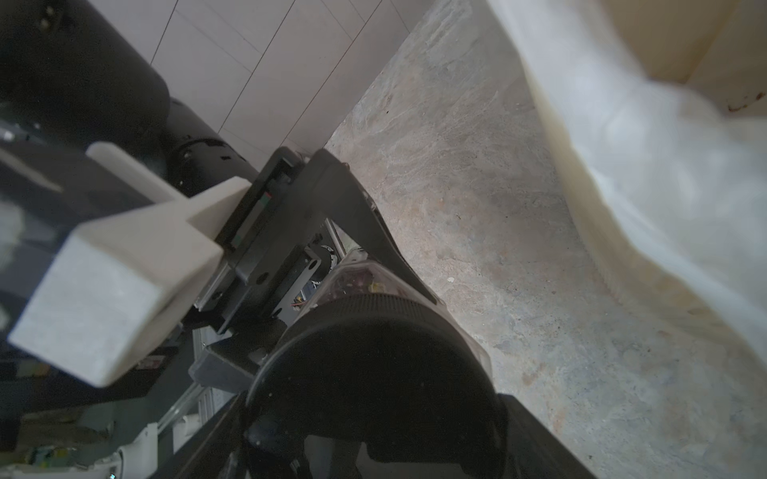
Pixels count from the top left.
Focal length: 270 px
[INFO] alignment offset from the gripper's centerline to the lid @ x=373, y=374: 0.000 metres left, 0.024 metres up
